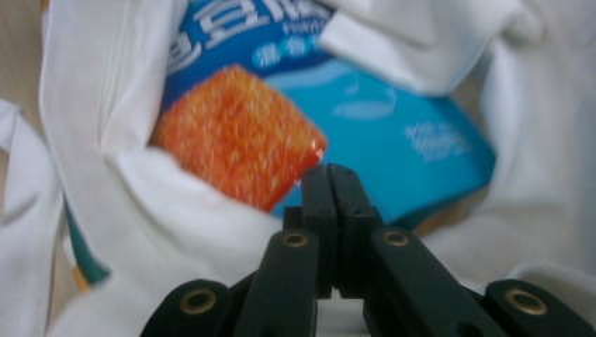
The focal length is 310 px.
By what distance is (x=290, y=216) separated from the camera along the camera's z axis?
86 mm

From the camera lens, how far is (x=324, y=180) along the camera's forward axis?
0.305 ft

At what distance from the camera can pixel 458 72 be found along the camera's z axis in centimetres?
14.3

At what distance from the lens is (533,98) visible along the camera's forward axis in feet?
0.444

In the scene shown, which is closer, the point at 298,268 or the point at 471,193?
the point at 298,268

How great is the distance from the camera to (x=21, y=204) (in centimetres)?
13.1

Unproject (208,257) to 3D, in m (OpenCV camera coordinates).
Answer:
(-0.029, 0.029, 0.100)

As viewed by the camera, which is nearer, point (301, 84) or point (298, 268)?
point (298, 268)

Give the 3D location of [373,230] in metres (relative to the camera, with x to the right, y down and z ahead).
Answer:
(0.019, 0.016, 0.077)

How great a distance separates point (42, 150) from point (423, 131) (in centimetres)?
17.4

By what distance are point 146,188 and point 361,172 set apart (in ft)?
0.272

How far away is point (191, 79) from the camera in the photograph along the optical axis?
0.157 m

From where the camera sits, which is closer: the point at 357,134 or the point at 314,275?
the point at 314,275

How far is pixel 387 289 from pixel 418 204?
0.060 meters

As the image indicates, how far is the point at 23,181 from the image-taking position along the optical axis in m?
0.133

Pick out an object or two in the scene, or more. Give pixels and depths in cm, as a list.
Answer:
- packet (380, 132): 13.0 cm

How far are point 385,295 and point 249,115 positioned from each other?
0.318 ft

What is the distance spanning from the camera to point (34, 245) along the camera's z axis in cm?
13.3
